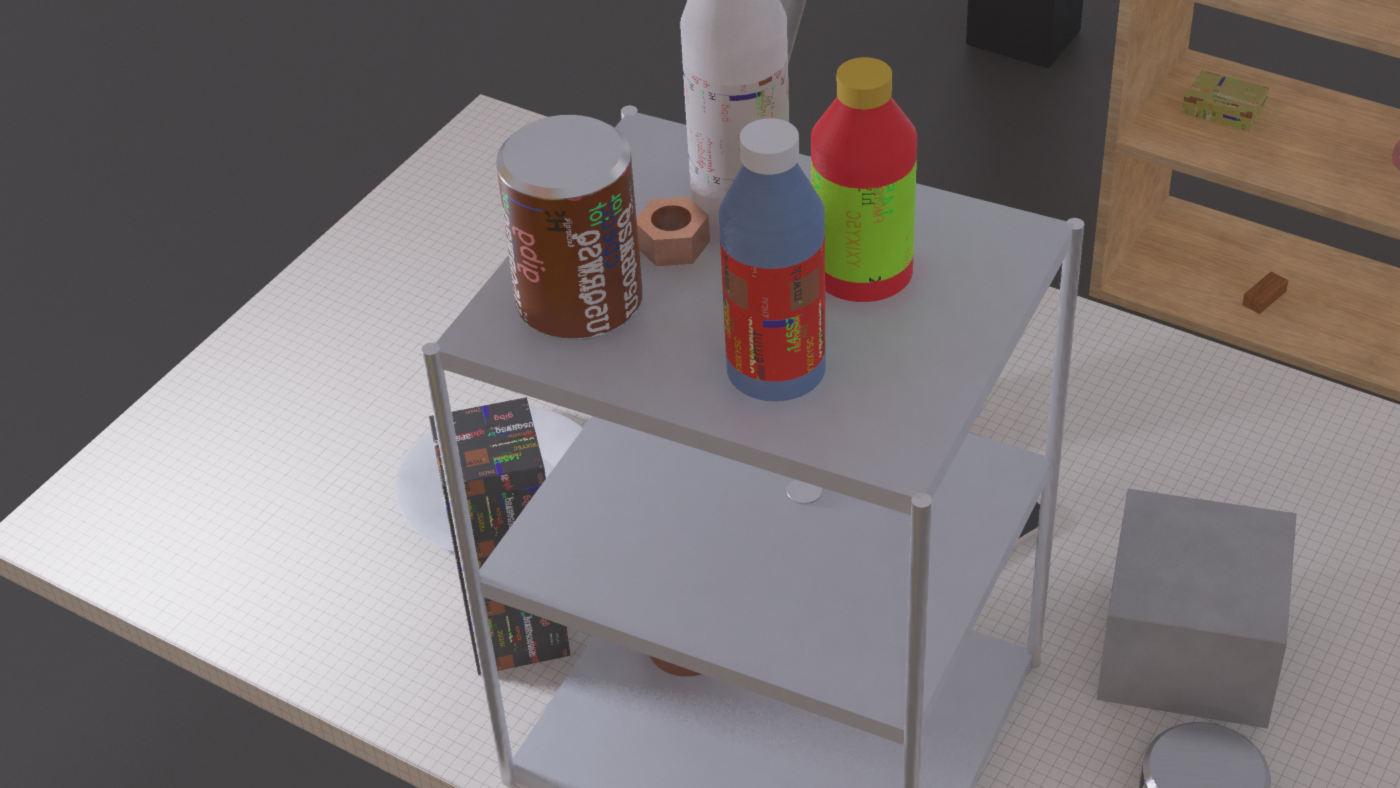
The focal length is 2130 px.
**Question:** Work out how far the bottle at pixel column 866, row 185 is from point column 1222, row 777.
Options: 0.3 metres | 0.5 metres
**Answer:** 0.5 metres

**Question:** How far back from the lens is the can at pixel column 571, row 226?
Options: 4.2 metres | 7.9 metres | 2.2 metres | 1.2 metres
**Answer:** 1.2 metres

**Question:** Please verify whether the lens is less than 3 metres from the nut at pixel column 672, row 231.
Options: No | Yes
**Answer:** Yes

